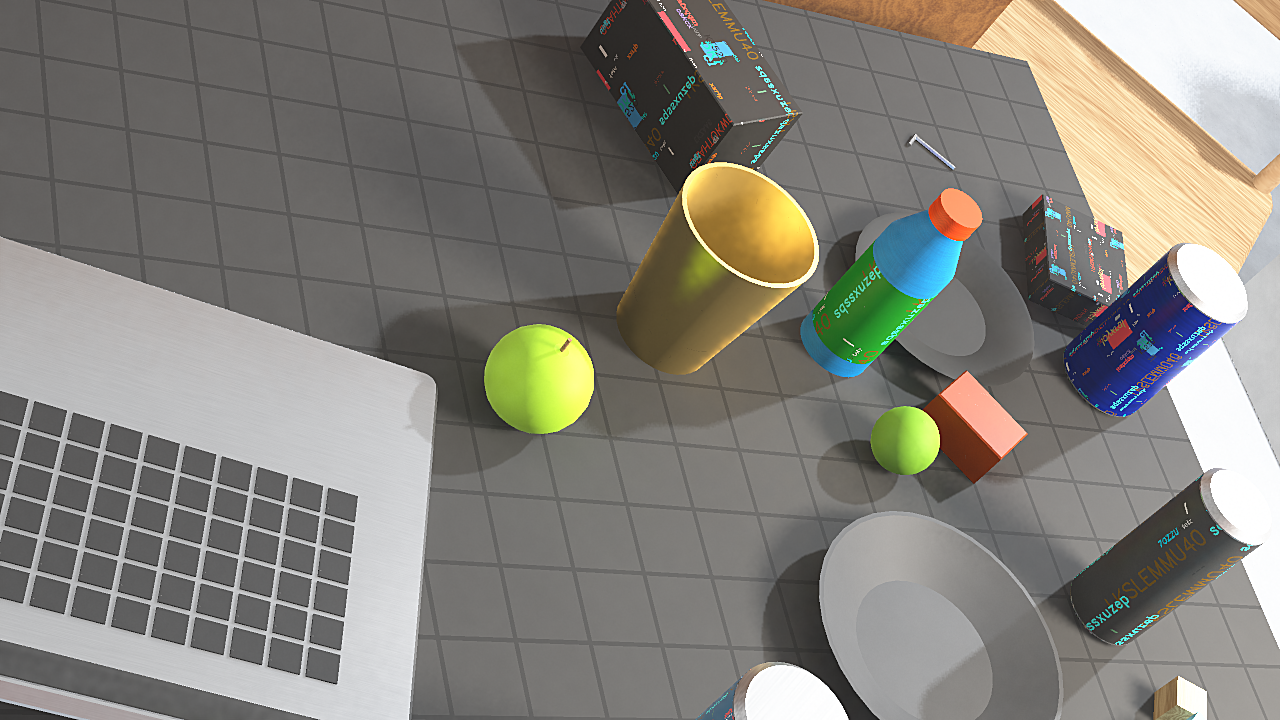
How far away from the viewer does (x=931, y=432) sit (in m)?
1.251

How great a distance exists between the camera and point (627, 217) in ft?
4.250

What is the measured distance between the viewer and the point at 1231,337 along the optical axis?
10.487 ft

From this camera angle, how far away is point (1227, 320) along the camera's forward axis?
1.338 m

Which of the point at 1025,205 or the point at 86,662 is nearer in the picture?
the point at 86,662

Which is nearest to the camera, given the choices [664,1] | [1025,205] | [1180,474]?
[664,1]

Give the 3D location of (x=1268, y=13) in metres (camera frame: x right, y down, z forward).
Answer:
(0.771, -0.425, 2.496)

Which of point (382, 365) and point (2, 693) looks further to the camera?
point (382, 365)

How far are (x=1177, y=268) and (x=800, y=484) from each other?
311 mm

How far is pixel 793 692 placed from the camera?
96.5 cm

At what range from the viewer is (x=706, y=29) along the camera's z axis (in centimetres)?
132.7

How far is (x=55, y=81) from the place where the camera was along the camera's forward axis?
1131 mm

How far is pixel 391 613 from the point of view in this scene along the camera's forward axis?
1.017 m

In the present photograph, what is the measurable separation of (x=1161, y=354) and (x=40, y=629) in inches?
30.41

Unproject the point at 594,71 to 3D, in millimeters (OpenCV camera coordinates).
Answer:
(-31, -194, 1365)

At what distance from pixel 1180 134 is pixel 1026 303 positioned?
124.2cm

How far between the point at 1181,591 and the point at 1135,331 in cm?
21.0
